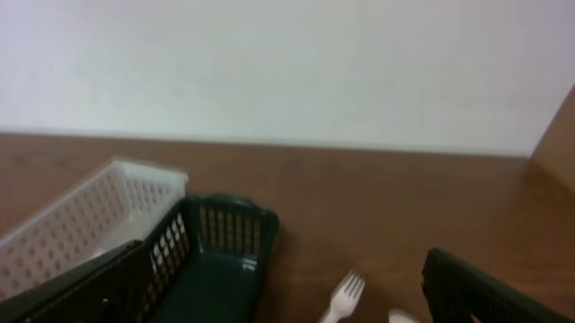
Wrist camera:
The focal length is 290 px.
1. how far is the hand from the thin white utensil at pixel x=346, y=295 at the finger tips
Approx. 29.2 centimetres
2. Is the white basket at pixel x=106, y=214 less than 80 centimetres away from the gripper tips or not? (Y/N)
Y
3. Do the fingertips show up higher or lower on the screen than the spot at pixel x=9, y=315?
Higher
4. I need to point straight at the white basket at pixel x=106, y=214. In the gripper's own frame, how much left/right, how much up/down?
Left: 24.4 centimetres, down: 16.0 centimetres
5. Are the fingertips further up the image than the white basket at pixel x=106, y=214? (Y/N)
N
